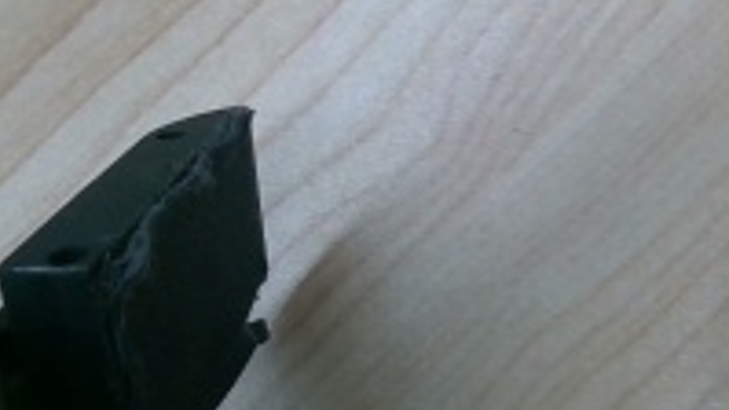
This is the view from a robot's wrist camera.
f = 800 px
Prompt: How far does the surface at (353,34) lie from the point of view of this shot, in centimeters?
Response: 12.3 cm

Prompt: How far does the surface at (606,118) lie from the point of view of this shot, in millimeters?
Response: 109 mm

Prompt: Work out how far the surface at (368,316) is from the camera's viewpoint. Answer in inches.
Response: 4.2 in

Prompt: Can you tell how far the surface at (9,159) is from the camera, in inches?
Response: 5.1 in

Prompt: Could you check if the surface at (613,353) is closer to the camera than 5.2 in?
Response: yes

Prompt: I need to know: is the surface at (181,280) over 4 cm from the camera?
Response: yes

